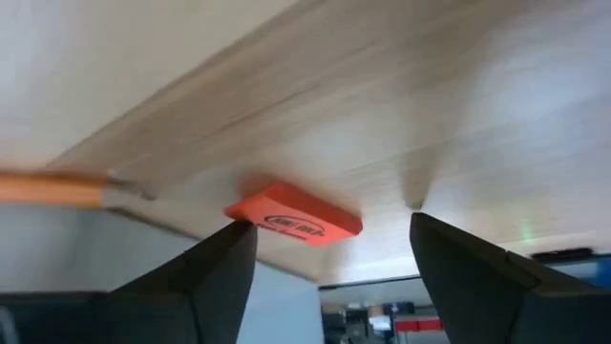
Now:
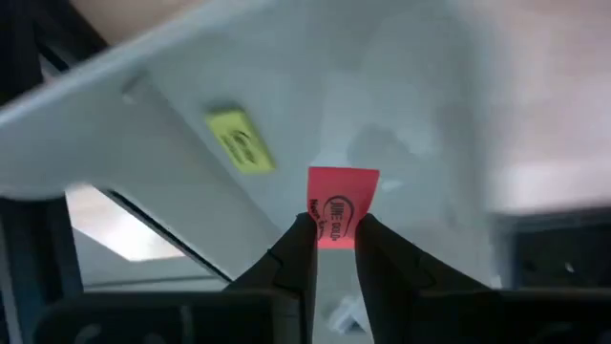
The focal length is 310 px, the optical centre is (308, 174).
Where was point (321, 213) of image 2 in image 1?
moved
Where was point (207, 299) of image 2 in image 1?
on the gripper
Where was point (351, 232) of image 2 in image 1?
on the gripper
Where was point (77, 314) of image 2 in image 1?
on the gripper
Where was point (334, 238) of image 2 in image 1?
moved
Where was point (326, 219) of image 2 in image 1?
moved
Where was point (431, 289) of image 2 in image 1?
on the gripper
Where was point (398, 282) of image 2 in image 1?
on the gripper
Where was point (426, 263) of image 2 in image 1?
on the gripper
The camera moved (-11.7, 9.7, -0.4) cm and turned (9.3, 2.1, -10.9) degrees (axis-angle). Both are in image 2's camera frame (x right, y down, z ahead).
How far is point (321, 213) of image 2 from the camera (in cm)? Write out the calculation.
Match in image 1: it moved, so can't triangulate
Depth by eye ≈ 9.7 cm
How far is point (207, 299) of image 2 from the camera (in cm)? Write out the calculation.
Match in image 1: it moves with the camera, so can't triangulate
Depth by eye ≈ 3.5 cm
